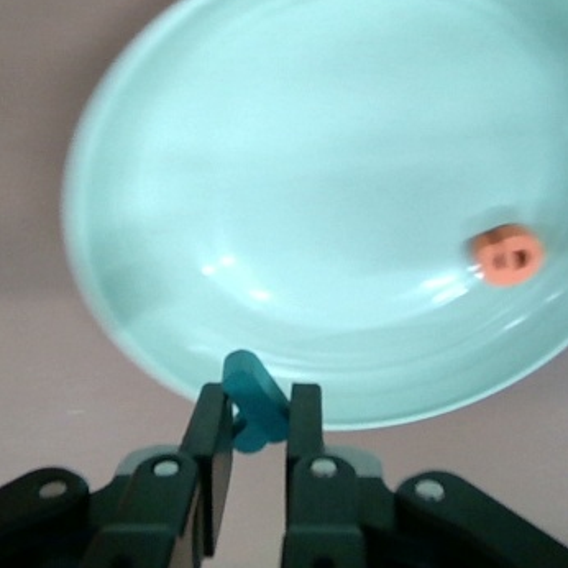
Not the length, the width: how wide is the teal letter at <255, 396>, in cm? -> 1.2 centimeters.
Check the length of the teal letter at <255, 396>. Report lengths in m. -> 0.023 meters.
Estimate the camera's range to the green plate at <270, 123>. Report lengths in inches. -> 8.3 inches.
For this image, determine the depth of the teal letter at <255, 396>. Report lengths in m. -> 0.151 meters.
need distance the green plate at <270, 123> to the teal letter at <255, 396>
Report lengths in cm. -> 9.4 centimeters.
